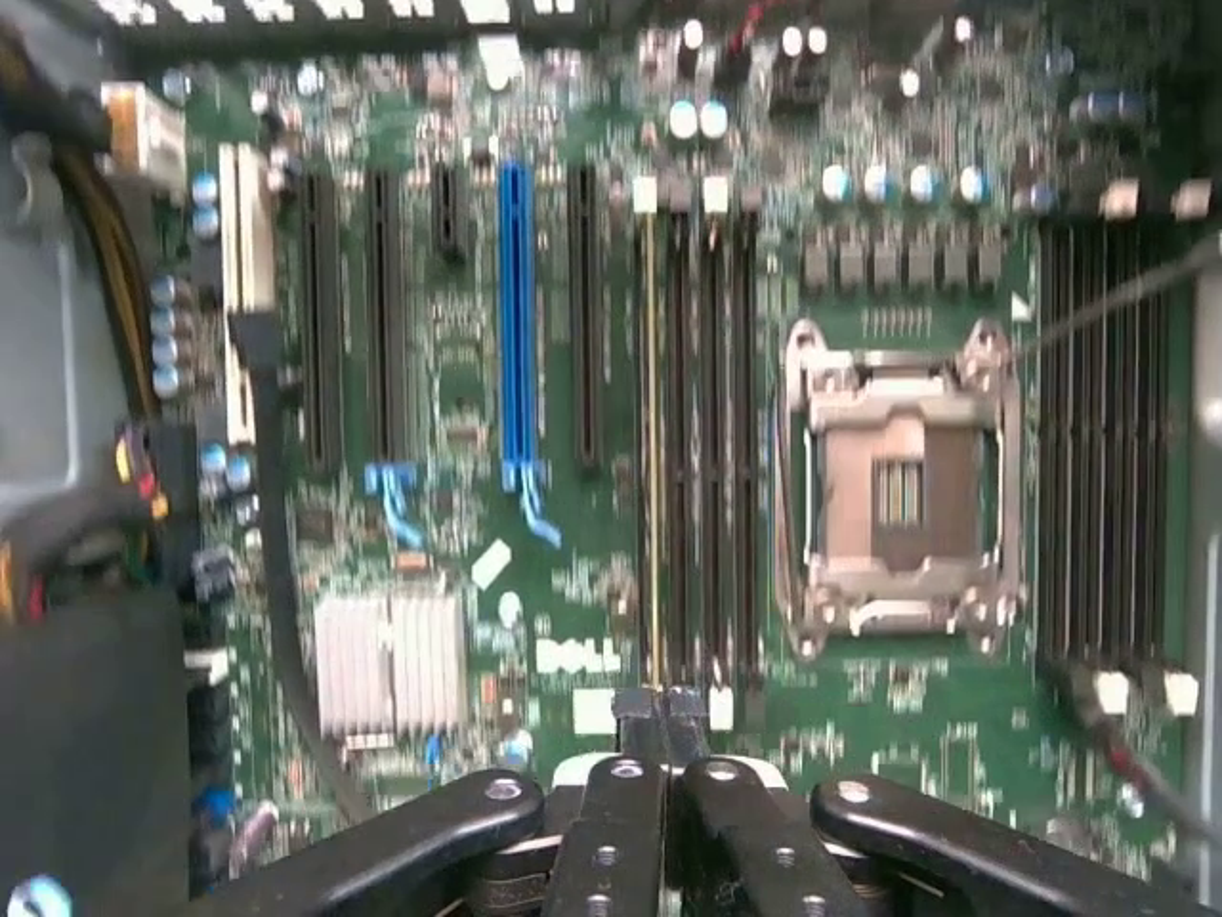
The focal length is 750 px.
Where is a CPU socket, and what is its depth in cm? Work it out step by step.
Location: (898, 516)
Endpoints: (897, 352), (897, 633)
Size in the image = 633 − 352 = 281 px
Physical size ≈ 8.5 cm
Depth = focal length × physical size ÷ size in the image = 750 × 8.5 ÷ 281 = 22.7 cm
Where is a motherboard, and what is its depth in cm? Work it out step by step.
Location: (676, 390)
Endpoints: (199, 440), (1184, 440)
Size in the image = 1184 − 199 = 985 px
Physical size ≈ 30.4 cm
Depth = focal length × physical size ÷ size in the image = 750 × 30.4 ÷ 985 = 23.1 cm
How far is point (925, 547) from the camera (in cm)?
22.9
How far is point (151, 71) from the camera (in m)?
0.230
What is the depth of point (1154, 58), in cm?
22.5
